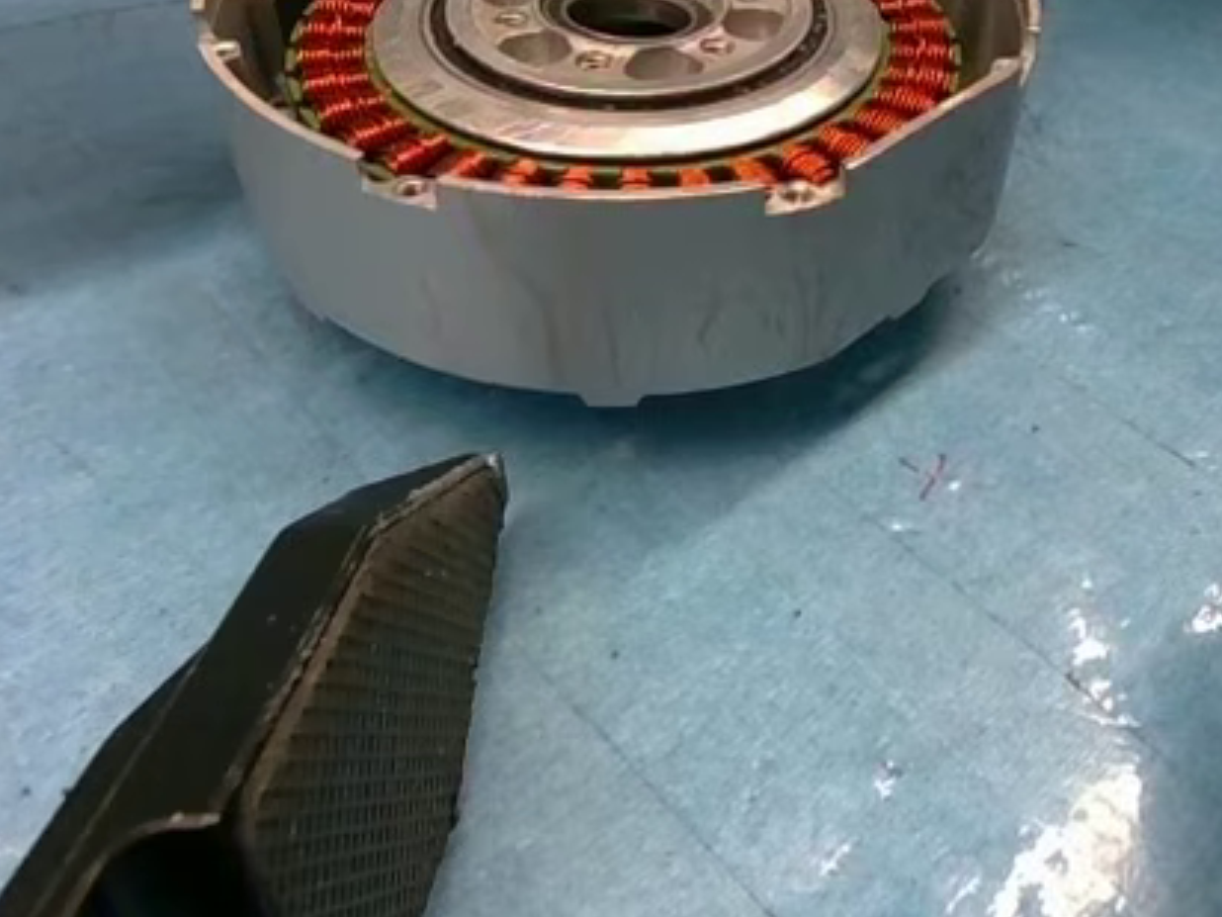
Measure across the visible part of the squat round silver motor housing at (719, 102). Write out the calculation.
Real span ≈ 8.3 cm
Edge pixels: (239, 160), (1031, 65)
Span in pixels = √((1031 - 239)² + (160 - 65)²) = 798 px
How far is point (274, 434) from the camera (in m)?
0.125
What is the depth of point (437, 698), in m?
0.090
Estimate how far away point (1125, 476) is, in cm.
13.0
